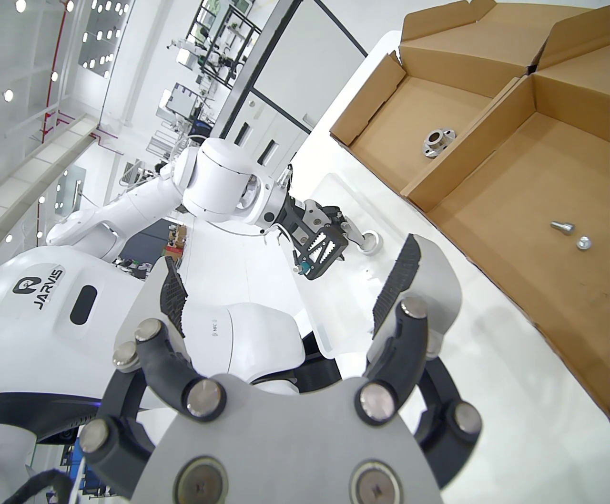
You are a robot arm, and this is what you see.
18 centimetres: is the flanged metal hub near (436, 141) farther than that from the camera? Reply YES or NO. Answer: YES
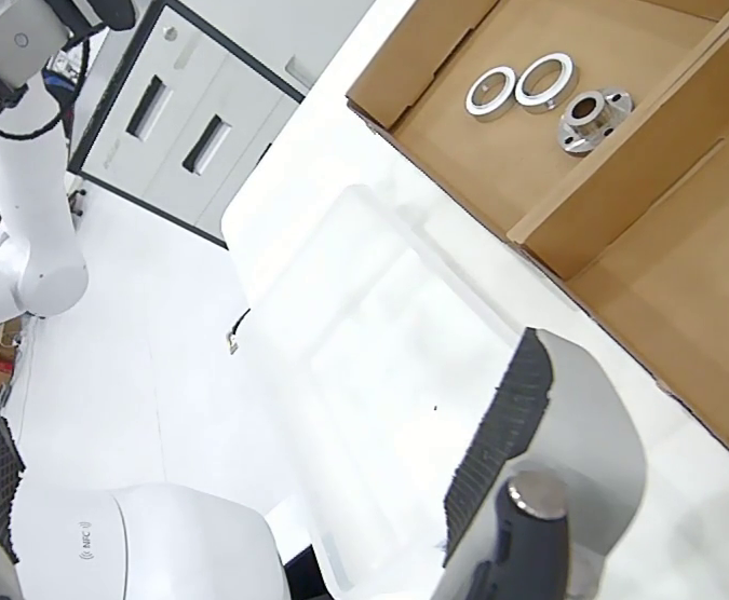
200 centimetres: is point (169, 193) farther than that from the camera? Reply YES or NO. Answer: NO
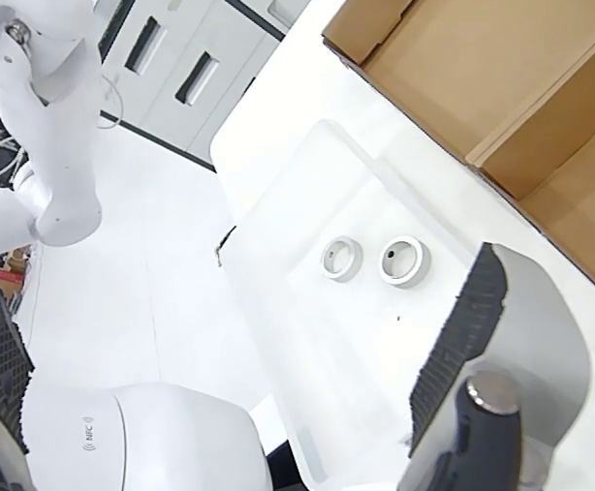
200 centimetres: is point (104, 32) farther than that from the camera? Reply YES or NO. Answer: NO
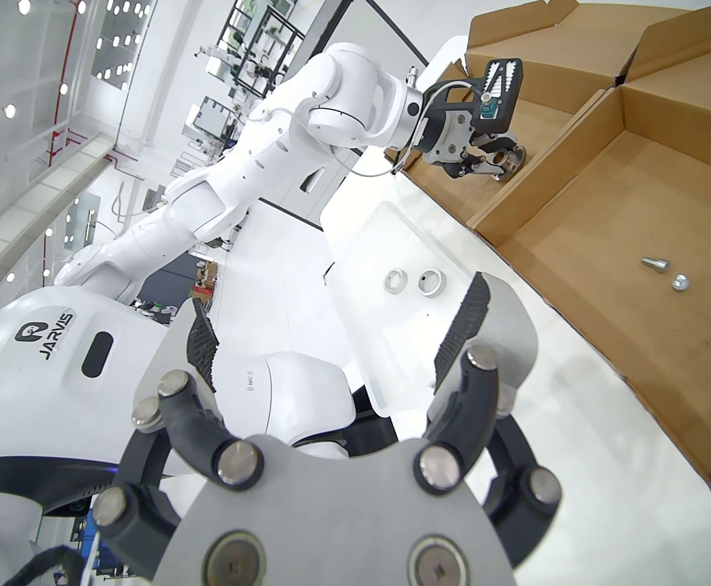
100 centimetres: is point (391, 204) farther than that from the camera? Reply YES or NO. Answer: NO
